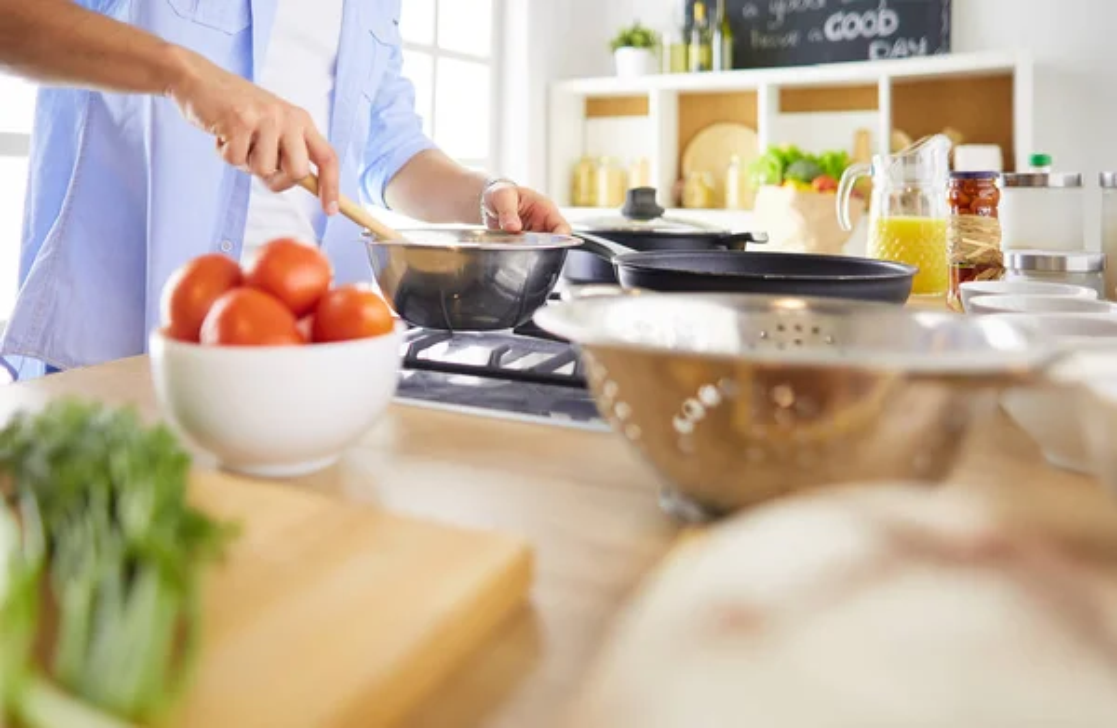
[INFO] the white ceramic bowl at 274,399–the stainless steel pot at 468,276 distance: 0.39 m
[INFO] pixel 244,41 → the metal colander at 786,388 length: 1.18 m
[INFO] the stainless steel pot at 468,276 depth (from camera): 1.31 m
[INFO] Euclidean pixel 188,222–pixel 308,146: 0.44 m
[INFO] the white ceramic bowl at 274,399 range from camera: 0.95 m
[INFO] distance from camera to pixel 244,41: 1.78 m
